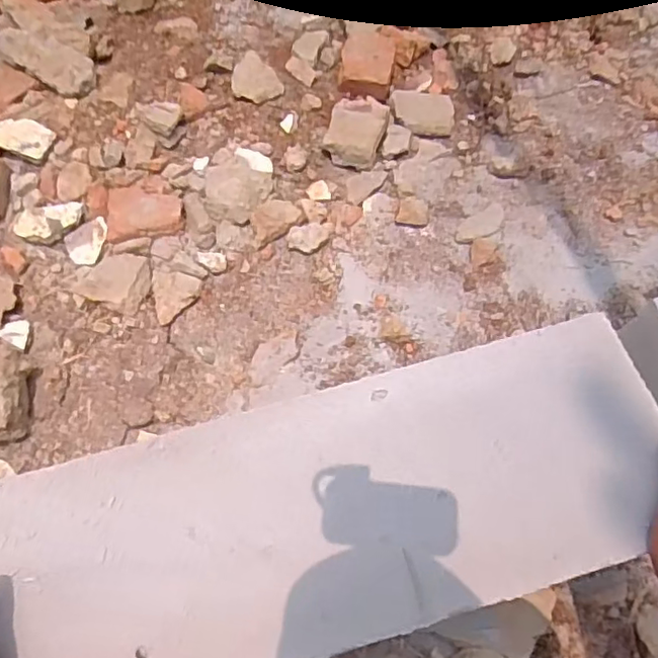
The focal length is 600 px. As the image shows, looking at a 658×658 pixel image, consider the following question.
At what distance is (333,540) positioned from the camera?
46.0 cm

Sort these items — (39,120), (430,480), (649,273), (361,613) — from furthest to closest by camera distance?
1. (39,120)
2. (649,273)
3. (430,480)
4. (361,613)

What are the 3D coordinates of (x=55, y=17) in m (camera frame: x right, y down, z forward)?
(-0.413, -0.470, 0.899)

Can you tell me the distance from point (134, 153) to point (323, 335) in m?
0.386

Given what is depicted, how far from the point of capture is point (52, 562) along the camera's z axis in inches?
18.08

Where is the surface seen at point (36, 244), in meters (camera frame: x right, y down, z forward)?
(-0.393, -0.114, 0.801)

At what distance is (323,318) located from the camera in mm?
756

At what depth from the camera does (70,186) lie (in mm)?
828

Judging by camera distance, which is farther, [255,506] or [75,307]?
[75,307]

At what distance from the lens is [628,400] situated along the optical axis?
1.618 feet

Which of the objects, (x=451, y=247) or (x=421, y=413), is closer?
(x=421, y=413)

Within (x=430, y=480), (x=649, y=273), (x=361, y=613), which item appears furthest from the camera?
(x=649, y=273)

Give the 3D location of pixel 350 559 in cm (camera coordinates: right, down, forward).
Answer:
(1.7, 17.5, 45.3)

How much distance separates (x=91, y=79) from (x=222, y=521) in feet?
2.316

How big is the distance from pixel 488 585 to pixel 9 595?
0.360 m

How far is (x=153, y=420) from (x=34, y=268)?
0.278 metres

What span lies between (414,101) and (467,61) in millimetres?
120

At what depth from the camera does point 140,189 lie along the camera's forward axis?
820 millimetres

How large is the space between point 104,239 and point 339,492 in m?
0.515

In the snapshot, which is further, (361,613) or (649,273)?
(649,273)

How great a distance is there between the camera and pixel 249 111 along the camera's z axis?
87.9cm

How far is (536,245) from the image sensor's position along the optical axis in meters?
0.777

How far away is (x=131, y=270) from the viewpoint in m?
0.784
